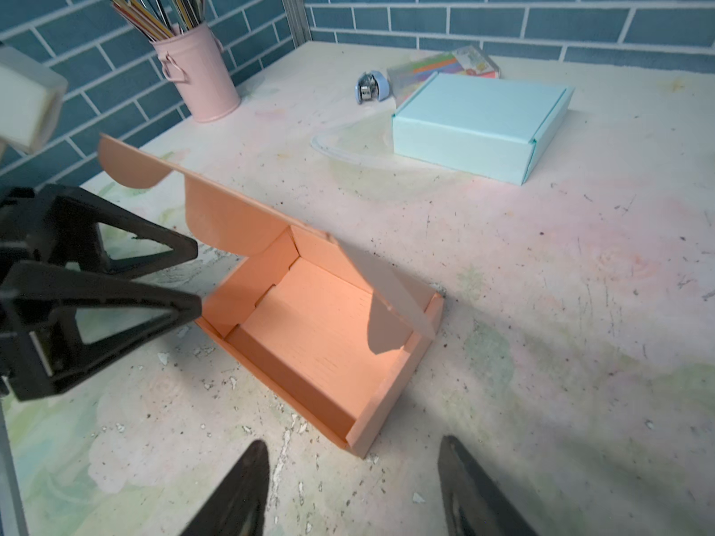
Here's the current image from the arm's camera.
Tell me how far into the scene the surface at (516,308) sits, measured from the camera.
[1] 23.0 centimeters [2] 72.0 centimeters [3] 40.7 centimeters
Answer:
1
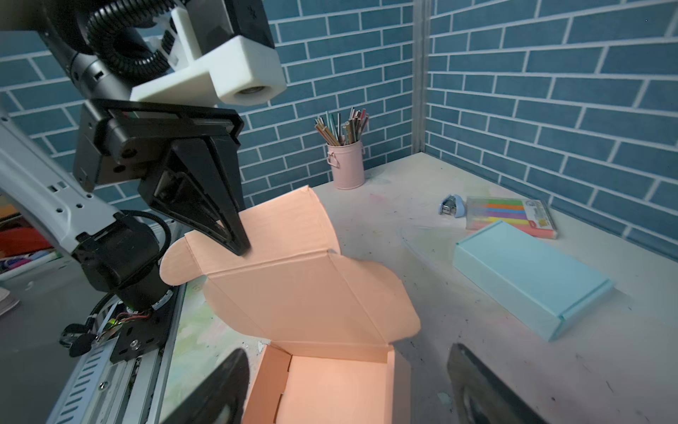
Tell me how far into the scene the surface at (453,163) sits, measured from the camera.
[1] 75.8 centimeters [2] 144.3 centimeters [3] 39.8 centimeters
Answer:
1
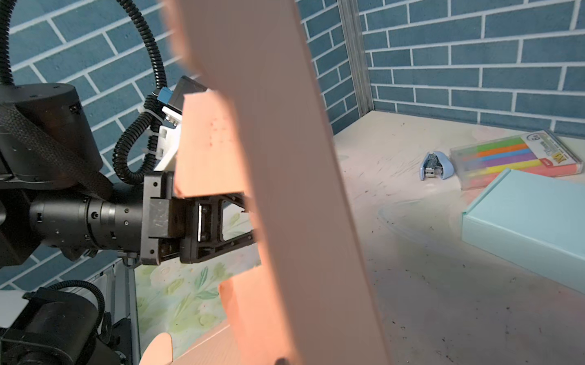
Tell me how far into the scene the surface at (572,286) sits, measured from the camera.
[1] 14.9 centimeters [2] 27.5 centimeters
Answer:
2
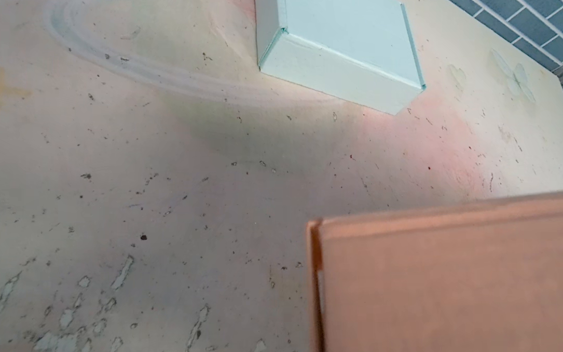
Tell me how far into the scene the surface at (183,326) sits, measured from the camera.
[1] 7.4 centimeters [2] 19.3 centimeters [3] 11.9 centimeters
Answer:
2
